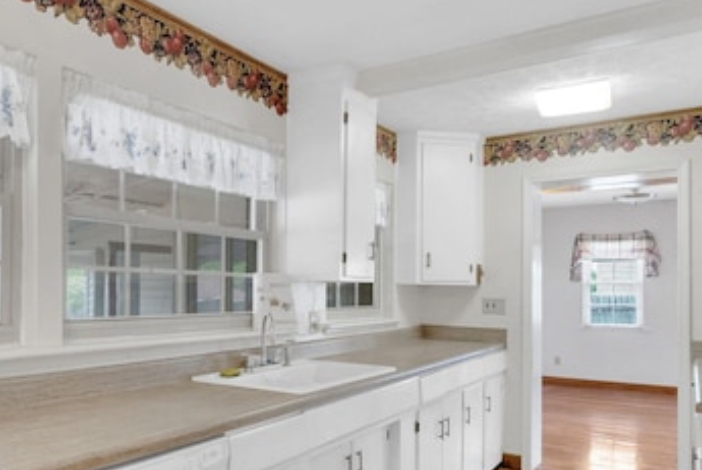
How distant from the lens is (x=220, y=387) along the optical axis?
7.23 ft

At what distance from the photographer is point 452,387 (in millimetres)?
3318

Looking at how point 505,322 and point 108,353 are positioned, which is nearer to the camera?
point 108,353

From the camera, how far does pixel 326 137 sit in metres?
3.19

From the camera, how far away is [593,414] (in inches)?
247

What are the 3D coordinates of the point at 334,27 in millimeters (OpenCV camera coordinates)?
(-91, -906, 2780)

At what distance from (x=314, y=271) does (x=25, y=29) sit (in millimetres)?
1702

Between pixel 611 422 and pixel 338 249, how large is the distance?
4.12m

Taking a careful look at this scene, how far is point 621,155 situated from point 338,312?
208 cm

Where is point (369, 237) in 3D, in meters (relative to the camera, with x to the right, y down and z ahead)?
(0.08, 0.02, 3.37)

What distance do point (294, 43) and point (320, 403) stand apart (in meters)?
1.71

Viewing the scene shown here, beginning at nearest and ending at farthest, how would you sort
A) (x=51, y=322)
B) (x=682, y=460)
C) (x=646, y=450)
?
(x=51, y=322)
(x=682, y=460)
(x=646, y=450)

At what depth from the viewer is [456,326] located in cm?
449

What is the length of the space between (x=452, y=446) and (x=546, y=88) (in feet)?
6.58

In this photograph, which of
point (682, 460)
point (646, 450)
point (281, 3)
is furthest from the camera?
point (646, 450)

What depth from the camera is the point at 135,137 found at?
7.62ft

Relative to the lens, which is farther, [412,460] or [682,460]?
[682,460]

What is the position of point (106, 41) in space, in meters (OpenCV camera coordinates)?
(-0.93, -0.72, 2.25)

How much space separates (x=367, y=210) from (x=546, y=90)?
114 centimetres

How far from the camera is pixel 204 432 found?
1570mm

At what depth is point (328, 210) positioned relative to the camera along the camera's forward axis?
312cm

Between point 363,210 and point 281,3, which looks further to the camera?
point 363,210

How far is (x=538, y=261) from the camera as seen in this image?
4479 millimetres
